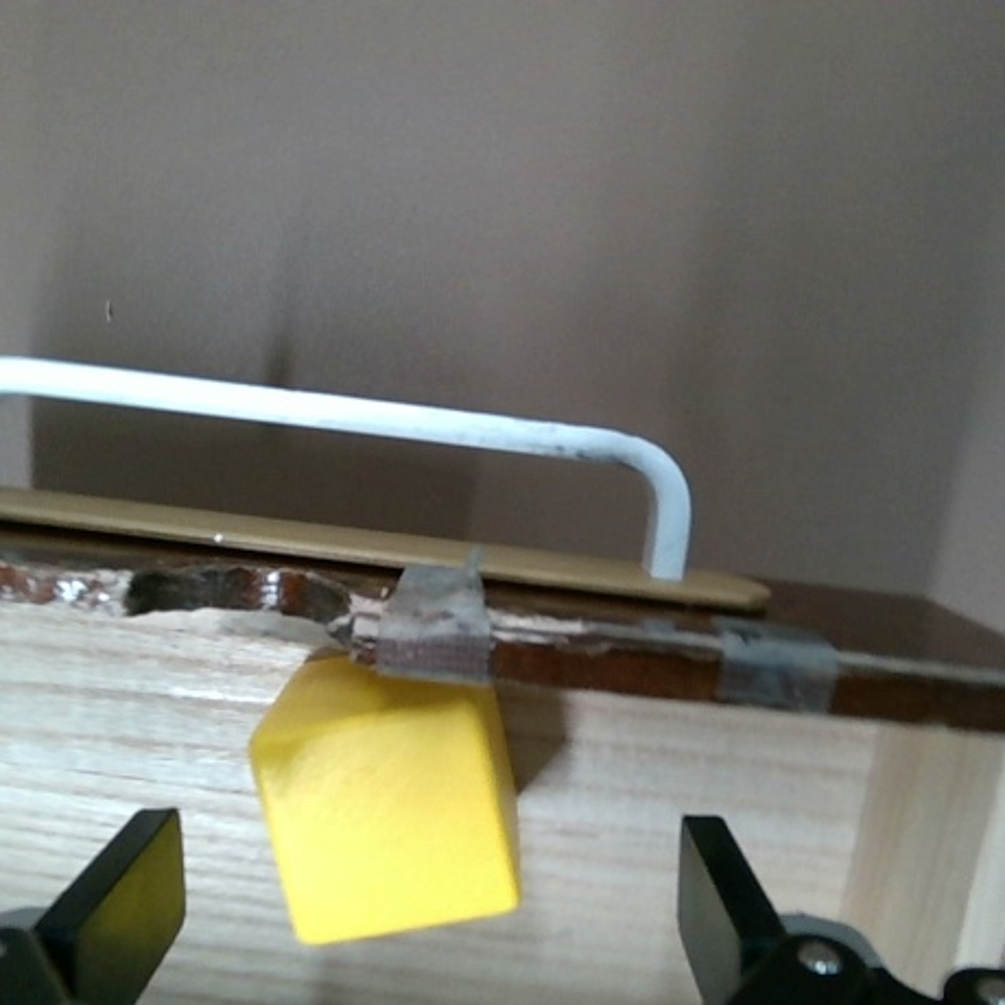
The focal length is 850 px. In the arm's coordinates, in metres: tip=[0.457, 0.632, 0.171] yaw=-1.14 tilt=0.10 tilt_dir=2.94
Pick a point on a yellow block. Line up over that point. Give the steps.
Yellow block: pixel (385, 781)
Going straight down, the gripper lands at: (445, 802)
Offset right in the image ≈ -0.013 m
Offset up in the image ≈ 0.006 m
Image right, in the arm's axes = (cos(yaw), sin(yaw)) = (cos(-1.14), sin(-1.14)) = (0.418, -0.909)
Image up, in the arm's axes = (-sin(yaw), cos(yaw)) = (0.909, 0.418)
Move = offset right × image right + offset up × image up = -0.013 × (0.418, -0.909) + 0.006 × (0.909, 0.418) = (0.000, 0.014) m
Target = tip + move = (0.457, 0.632) + (0.000, 0.014) = (0.457, 0.646) m
Length of the move = √(0.000² + 0.014²) = 0.014 m
Already lined up (within 0.02 m)? 0.014 < 0.02, so yes
